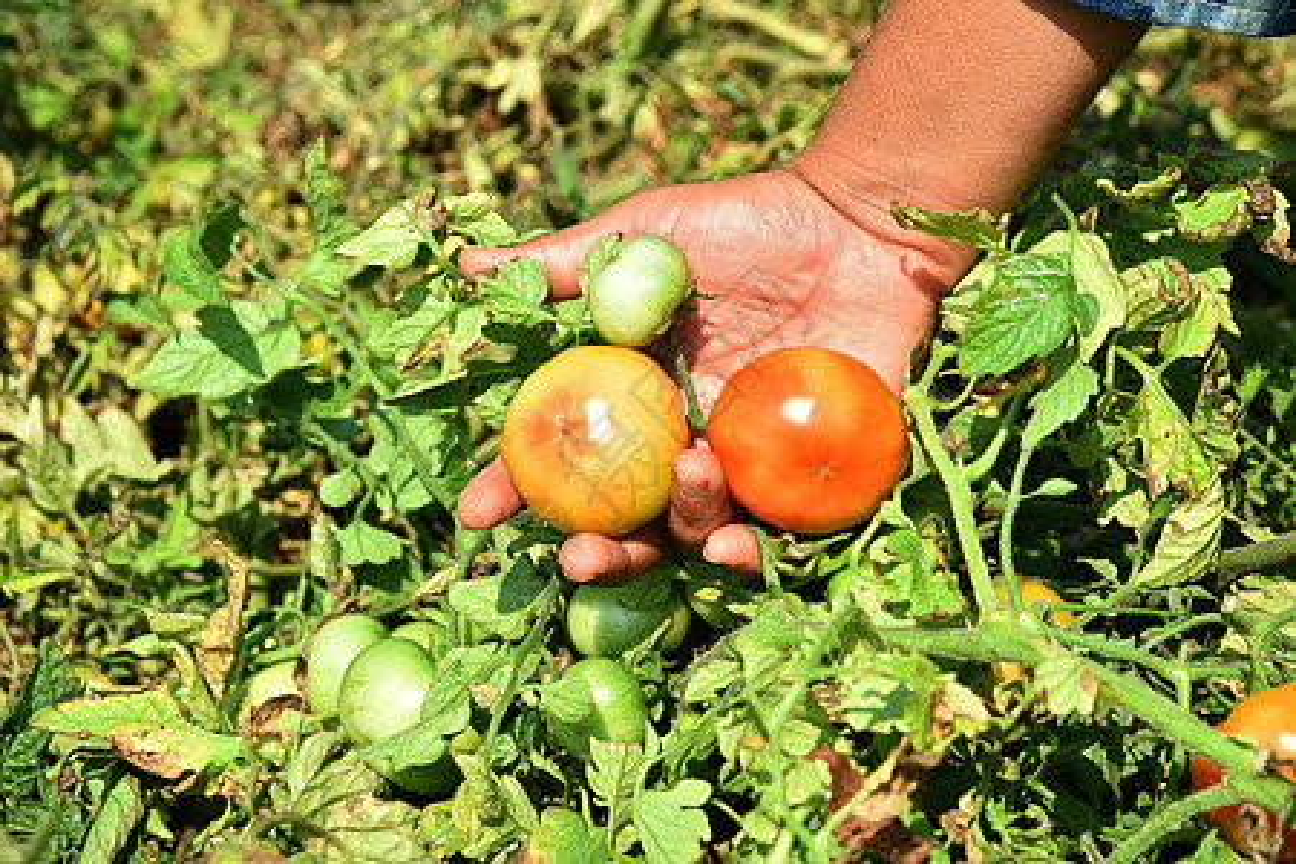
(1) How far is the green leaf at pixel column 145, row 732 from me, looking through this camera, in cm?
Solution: 59.1 centimetres.
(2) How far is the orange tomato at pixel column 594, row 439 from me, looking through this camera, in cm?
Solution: 55.7 centimetres.
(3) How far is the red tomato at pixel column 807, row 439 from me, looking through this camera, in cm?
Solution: 55.9 centimetres.
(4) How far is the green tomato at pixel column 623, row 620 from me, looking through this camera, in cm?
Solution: 59.5 centimetres.
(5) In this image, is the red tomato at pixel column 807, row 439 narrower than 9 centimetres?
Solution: Yes.
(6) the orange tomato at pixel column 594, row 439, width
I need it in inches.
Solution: 2.6 inches.
